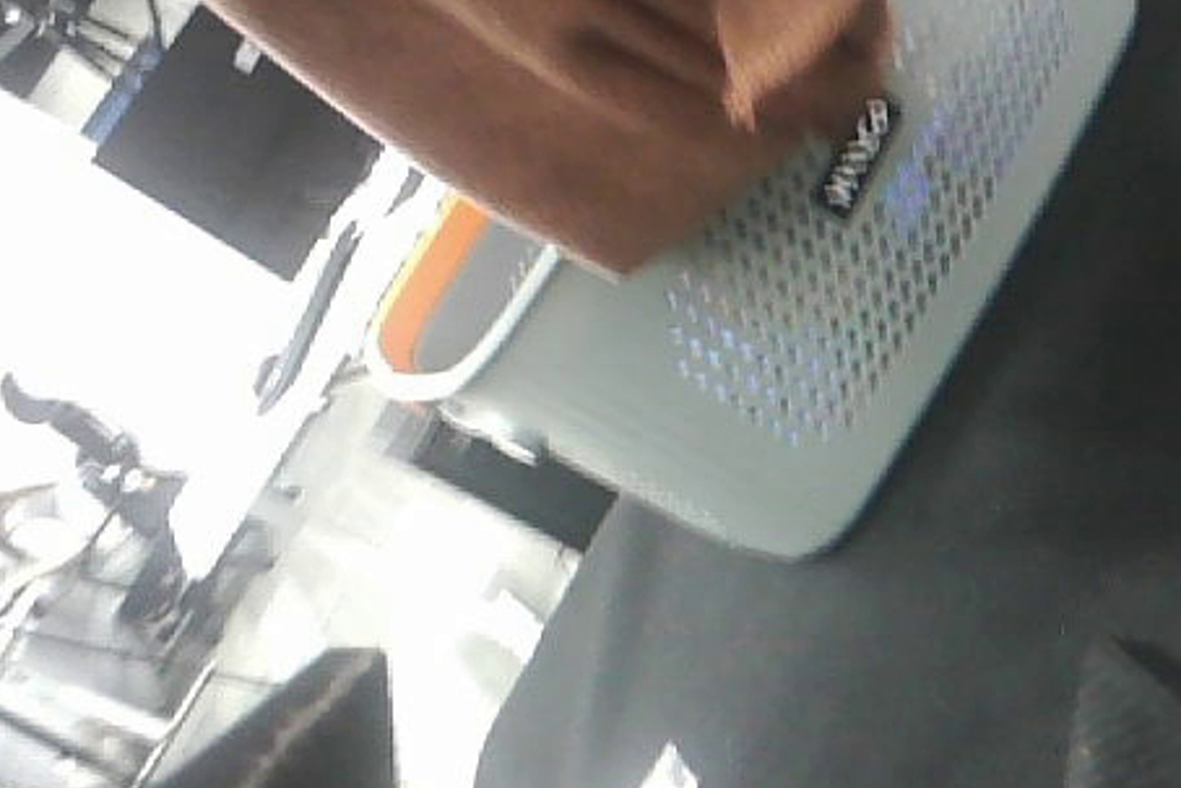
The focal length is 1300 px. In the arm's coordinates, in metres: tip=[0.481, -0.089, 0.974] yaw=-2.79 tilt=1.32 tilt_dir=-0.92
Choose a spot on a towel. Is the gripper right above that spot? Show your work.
Towel: pixel (602, 19)
Where the gripper would land: below the picture
Error right in the picture ~ -0.081 m
Error up in the picture ~ 0.299 m
Picture right, in the arm's axes = (cos(yaw), sin(yaw)) = (cos(-2.79), sin(-2.79)) = (-0.939, -0.344)
Picture up, in the arm's axes = (-sin(yaw), cos(yaw)) = (0.344, -0.939)
Move = error right * picture right + error up * picture up = -0.081 * (-0.939, -0.344) + 0.299 * (0.344, -0.939) = (0.179, -0.253) m
Target = tip + move = (0.481, -0.089) + (0.179, -0.253) = (0.660, -0.342) m
Length of the move = sqrt(0.179**2 + (-0.253)**2) = 0.310 m
Lined up (within 0.02 m)? 0.310 >= 0.02, so no
